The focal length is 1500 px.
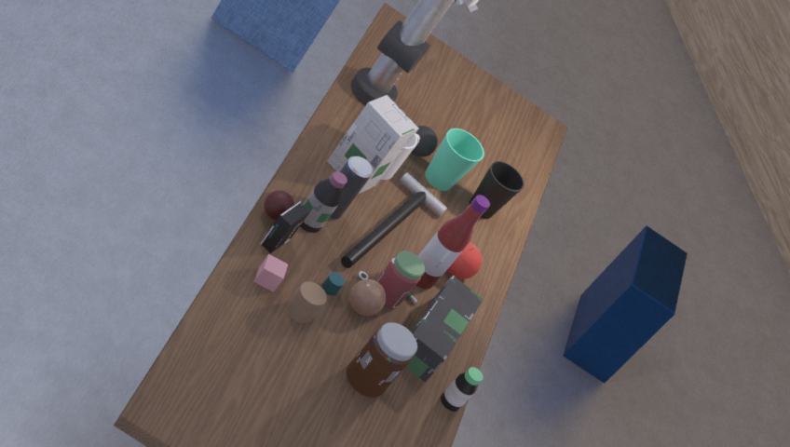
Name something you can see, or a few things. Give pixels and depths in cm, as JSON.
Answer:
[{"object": "cup", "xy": [498, 186], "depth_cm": 307.4}, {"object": "block", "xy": [271, 273], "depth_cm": 265.6}]

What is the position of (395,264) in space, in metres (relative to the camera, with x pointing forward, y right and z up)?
(2.759, 0.001, -0.074)

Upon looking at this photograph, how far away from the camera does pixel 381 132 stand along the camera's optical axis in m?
2.90

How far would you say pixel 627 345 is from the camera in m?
4.20

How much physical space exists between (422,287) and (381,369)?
13.97 inches

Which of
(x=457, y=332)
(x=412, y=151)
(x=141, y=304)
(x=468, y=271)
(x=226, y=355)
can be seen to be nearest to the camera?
(x=226, y=355)

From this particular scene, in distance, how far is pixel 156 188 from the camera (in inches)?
153.28

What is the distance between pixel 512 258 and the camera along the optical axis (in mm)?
3109

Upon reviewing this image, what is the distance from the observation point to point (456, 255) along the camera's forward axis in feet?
9.34

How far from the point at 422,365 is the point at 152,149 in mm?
1517

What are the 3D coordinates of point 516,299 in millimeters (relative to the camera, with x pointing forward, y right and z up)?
(4357, 353, -220)

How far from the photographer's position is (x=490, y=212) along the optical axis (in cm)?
313.3

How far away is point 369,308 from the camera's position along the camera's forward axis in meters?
2.72

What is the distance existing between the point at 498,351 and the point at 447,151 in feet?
4.00

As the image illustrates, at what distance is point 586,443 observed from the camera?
4.10m

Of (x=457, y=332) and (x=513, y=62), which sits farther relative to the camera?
(x=513, y=62)

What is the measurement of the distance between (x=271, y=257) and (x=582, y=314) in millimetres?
1861

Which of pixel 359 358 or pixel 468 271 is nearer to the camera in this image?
pixel 359 358
